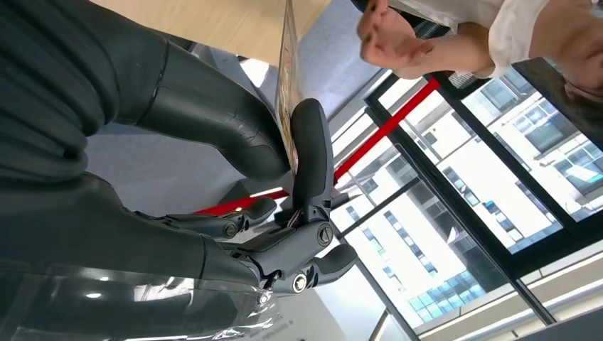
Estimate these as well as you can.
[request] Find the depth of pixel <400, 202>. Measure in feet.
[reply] 11.9 ft
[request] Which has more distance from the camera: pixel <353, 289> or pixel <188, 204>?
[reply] pixel <353, 289>
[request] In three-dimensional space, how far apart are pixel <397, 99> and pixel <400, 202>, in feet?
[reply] 4.0 ft
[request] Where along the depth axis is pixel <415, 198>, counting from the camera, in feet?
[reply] 11.5 ft
